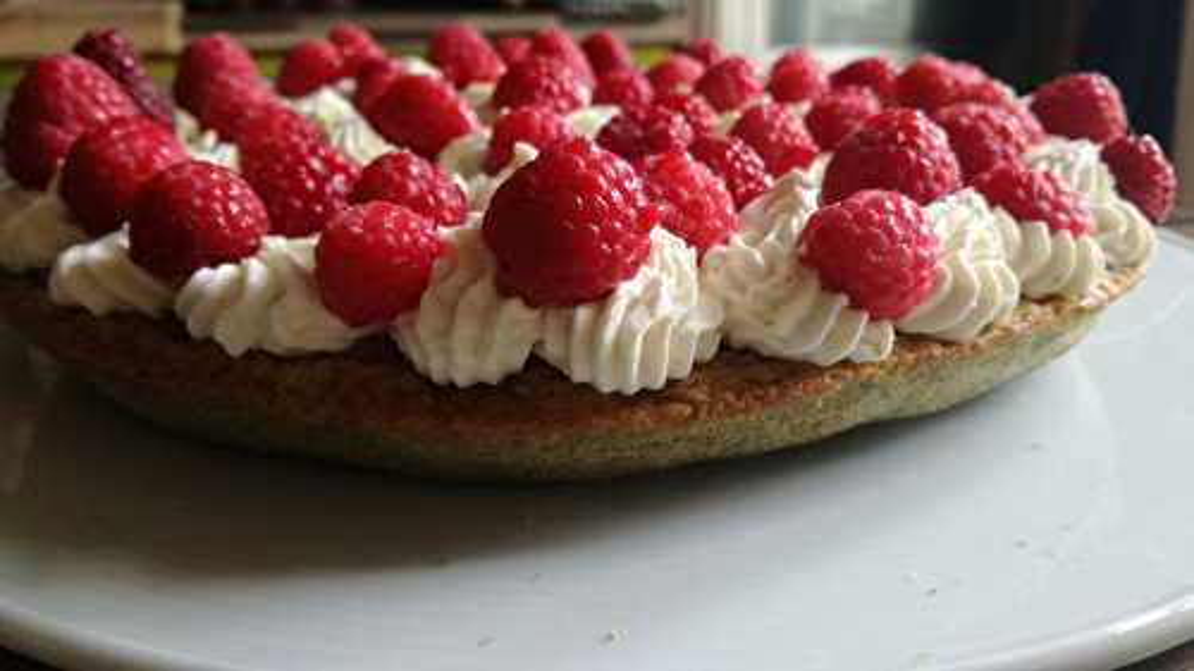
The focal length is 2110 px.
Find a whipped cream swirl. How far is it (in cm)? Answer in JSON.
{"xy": [786, 290], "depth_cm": 27.9}
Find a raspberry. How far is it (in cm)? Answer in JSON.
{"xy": [569, 225], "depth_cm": 26.2}
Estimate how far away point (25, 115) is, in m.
0.35
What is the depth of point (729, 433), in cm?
28.1
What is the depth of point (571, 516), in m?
0.28
